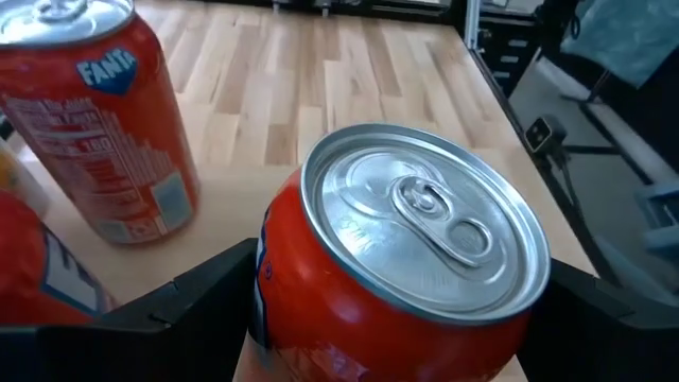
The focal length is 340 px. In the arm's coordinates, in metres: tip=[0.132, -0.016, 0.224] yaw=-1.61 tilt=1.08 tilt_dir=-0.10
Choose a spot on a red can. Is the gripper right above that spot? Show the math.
Red can: pixel (398, 264)
Where the gripper would land: (373, 253)
Gap right in the picture ≈ -0.002 m
Gap up in the picture ≈ -0.022 m
Picture right, in the arm's axes = (cos(yaw), sin(yaw)) = (cos(-1.61), sin(-1.61)) = (-0.039, -0.999)
Picture up, in the arm's axes = (-sin(yaw), cos(yaw)) = (0.999, -0.039)
Move = gap right * picture right + gap up * picture up = -0.002 * (-0.039, -0.999) + (-0.022) * (0.999, -0.039) = (-0.022, 0.003) m
Target = tip + move = (0.132, -0.016) + (-0.022, 0.003) = (0.110, -0.013) m
Length of the move = sqrt((-0.022)^2 + 0.003^2) = 0.022 m
Lined up (within 0.02 m)? 0.022 >= 0.02, so no
